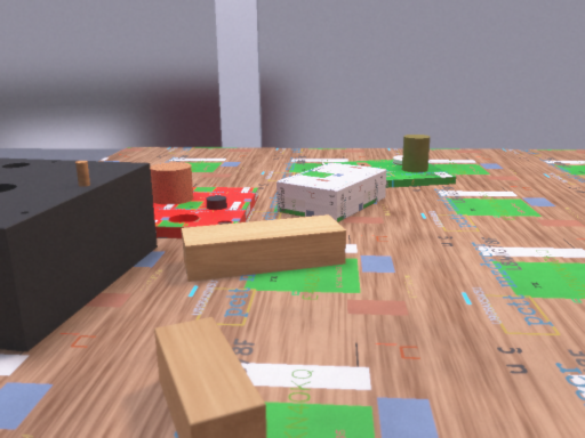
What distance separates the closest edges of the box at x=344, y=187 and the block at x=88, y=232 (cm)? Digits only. 14
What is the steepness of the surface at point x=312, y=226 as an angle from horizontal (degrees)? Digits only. 0
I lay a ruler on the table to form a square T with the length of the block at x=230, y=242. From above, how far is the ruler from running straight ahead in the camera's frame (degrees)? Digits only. 15
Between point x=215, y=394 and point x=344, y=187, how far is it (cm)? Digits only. 33
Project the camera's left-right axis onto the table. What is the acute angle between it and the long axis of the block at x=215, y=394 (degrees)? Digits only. 67
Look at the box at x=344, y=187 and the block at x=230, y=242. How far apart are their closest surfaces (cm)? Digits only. 6
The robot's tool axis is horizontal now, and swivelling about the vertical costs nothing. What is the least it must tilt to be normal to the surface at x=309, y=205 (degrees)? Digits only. 0
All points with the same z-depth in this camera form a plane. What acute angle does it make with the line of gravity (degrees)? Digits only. 18
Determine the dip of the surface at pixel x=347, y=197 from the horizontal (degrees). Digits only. 90
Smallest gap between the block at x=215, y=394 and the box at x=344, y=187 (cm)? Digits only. 26
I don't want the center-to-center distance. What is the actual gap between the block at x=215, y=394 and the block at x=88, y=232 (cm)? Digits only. 9
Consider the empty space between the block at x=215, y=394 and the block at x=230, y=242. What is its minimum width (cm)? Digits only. 12
